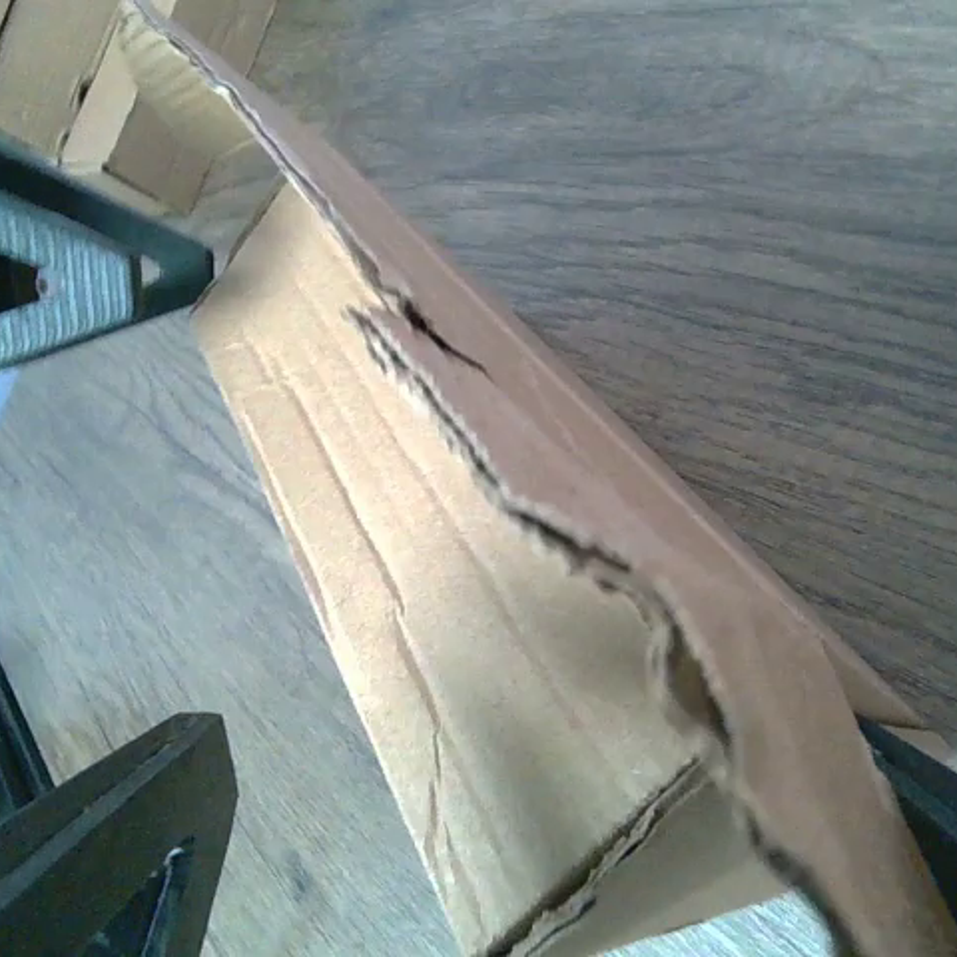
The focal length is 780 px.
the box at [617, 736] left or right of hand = right
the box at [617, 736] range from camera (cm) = 10
